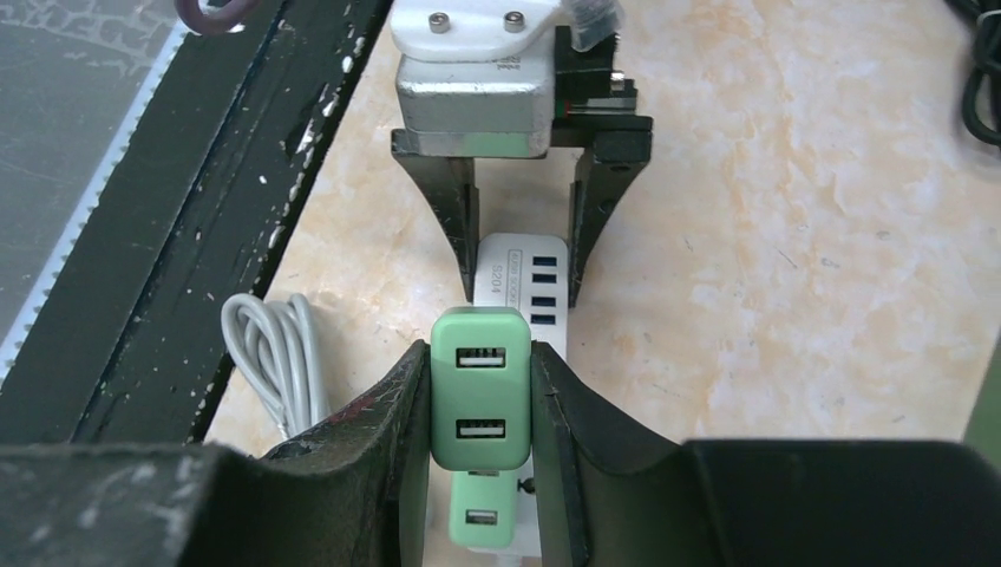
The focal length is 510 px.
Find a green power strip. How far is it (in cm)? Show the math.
Position in the image: (481, 336)
Edge pixels: (481, 307), (481, 469)
Apparent size = 469 − 307 = 162 px
Real size ≈ 4.0 cm
Depth = focal length × real size / apparent size = 510 × 4.0 / 162 = 12.6 cm
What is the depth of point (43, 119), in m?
0.33
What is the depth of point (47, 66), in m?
0.34
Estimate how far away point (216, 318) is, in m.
0.30
